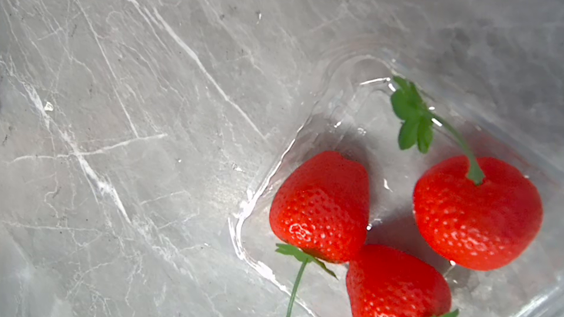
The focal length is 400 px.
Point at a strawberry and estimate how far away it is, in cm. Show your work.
Position in the image: (480, 223)
Edge pixels: (436, 252), (515, 168)
Size in the image = √((515 - 436)² + (252 - 168)²) = 115 px
Physical size ≈ 3.8 cm
Depth = focal length · physical size / size in the image = 400 · 3.8 / 115 = 13.2 cm
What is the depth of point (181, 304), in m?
0.241
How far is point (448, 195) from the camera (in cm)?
13.6
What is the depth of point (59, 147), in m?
0.254
